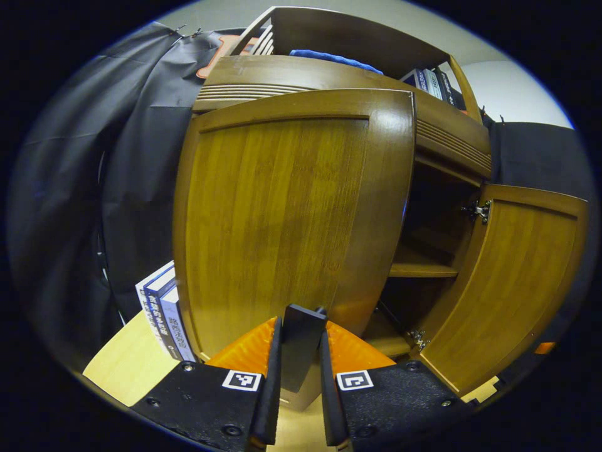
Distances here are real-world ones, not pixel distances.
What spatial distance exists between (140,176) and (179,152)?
0.15 m

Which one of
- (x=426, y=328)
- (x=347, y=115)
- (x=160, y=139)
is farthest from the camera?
(x=160, y=139)

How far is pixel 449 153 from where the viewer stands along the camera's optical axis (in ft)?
0.79

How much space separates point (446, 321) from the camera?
312 mm

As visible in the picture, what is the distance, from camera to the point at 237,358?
7.5cm

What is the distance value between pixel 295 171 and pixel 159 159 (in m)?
0.55

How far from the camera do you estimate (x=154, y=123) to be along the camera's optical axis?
1.361ft

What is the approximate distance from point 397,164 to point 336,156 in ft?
0.14

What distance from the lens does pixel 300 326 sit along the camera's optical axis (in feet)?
0.38

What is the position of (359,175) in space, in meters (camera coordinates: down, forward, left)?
(-0.039, 0.128, -0.039)

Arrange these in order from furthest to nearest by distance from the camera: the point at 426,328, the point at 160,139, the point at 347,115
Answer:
the point at 160,139 → the point at 426,328 → the point at 347,115

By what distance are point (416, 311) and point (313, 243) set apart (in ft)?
1.60

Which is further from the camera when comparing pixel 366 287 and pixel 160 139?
pixel 160 139

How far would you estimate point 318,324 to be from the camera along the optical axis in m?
0.11

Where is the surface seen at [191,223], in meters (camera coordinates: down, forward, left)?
(-0.005, 0.228, 0.139)

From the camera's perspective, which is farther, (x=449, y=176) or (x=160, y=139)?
(x=160, y=139)

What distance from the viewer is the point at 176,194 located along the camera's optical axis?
9.11 inches

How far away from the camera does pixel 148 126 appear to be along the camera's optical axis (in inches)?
15.97

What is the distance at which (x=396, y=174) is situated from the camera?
114 millimetres

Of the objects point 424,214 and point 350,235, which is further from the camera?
point 424,214

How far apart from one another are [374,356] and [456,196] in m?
0.45

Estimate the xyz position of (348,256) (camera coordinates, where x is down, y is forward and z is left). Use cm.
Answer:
(2.4, 13.6, -3.3)

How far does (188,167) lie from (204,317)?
9.57 inches
